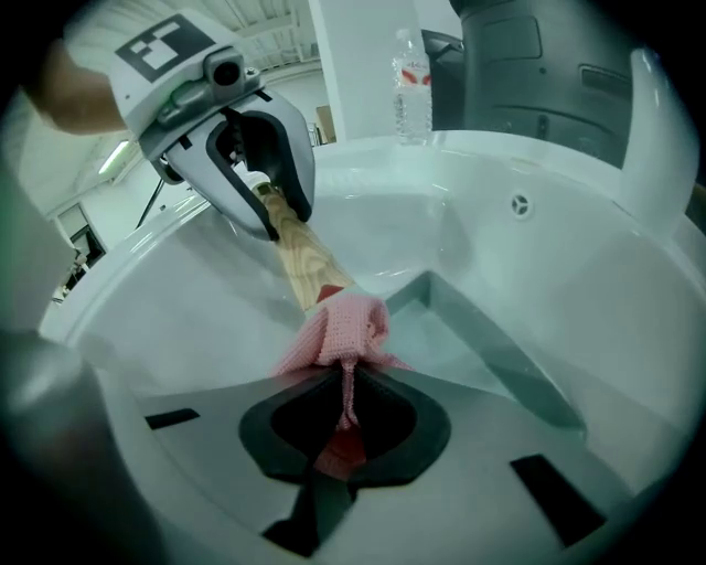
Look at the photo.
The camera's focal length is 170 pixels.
How far back is the spot at (466, 242) relative to the spot at (463, 326), as seen by the camera, in metres? Roughly is fine.
Answer:
0.05
How far apart are the spot at (463, 326) and the spot at (455, 266) in real space, point to point, in metres? Roughly is fine.
Answer:
0.10
At what distance from the camera does the spot at (455, 266) appear, in metres? Roughly is fine.
Answer:
0.19
